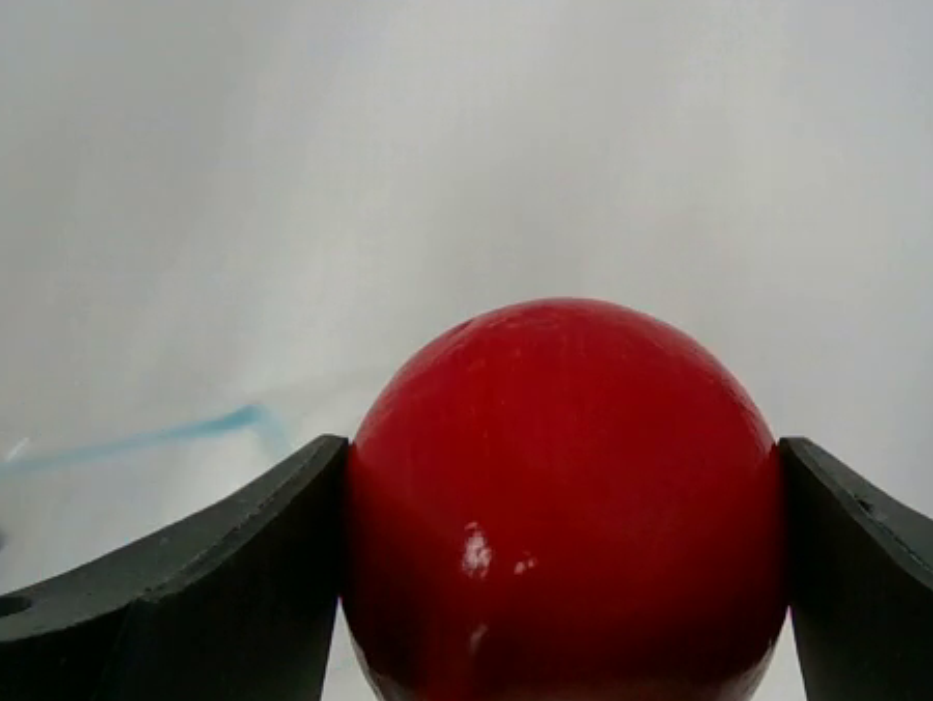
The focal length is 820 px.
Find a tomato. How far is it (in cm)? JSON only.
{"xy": [569, 575], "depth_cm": 10.1}
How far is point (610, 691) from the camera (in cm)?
10.3
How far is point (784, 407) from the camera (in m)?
0.357
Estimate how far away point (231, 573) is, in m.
0.089
